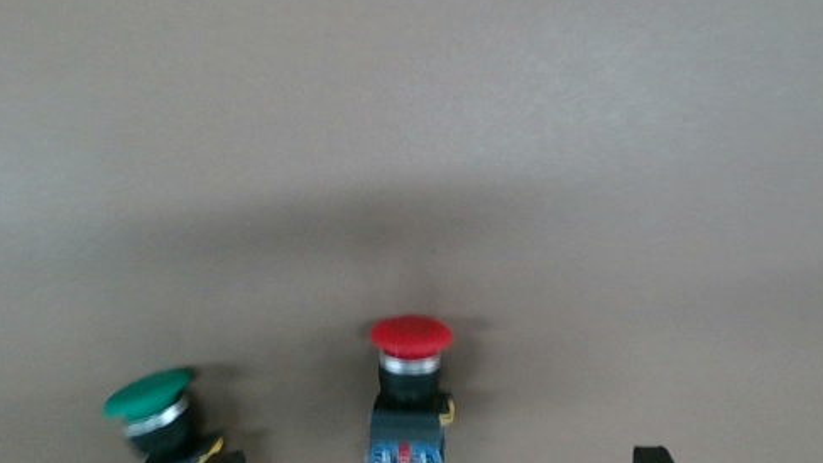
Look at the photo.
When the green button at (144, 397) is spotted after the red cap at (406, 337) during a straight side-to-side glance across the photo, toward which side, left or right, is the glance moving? left
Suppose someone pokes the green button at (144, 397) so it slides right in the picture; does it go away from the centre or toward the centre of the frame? toward the centre
